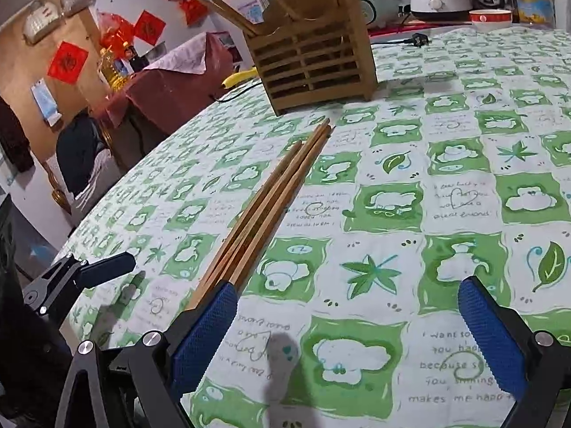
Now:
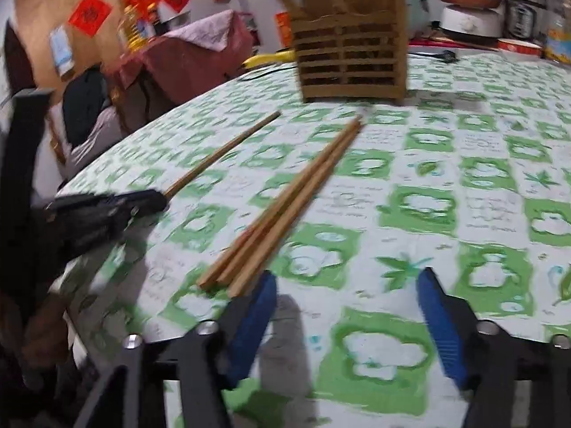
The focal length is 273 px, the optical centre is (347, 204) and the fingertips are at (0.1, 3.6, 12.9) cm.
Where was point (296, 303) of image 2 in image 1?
[270, 318]
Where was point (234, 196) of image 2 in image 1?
[217, 222]
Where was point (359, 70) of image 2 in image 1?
[324, 73]
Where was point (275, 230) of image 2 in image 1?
[250, 250]
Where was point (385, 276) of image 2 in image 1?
[351, 281]
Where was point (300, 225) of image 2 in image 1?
[273, 242]
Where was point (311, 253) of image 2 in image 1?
[283, 267]
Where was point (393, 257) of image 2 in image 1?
[359, 261]
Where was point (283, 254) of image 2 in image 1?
[259, 272]
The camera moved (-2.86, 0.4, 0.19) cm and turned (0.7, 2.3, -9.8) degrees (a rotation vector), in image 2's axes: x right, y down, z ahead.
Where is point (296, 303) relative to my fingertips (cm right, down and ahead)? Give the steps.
Same point in image 1: (270, 318)
Lens distortion: too large to triangulate
Depth by eye ~ 12.0 cm
Right of the camera ~ -2.4 cm
Down from the camera ~ 4.6 cm
Offset = (right, down, depth) - fingertips = (-2.4, 4.6, 12.0) - (0.1, 3.6, 12.9) = (-2.5, 1.0, -0.9) cm
Between the fingers? maybe
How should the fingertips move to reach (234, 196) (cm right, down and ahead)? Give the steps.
Same point in image 1: (217, 222)
Lens distortion: too large to triangulate
Depth by eye ~ 19.7 cm
Right of the camera ~ -8.7 cm
Down from the camera ~ -0.6 cm
Offset = (right, down, depth) - fingertips = (-8.7, -0.6, 19.7) - (0.1, 3.6, 12.9) = (-8.8, -4.2, 6.8) cm
Between the fingers? no
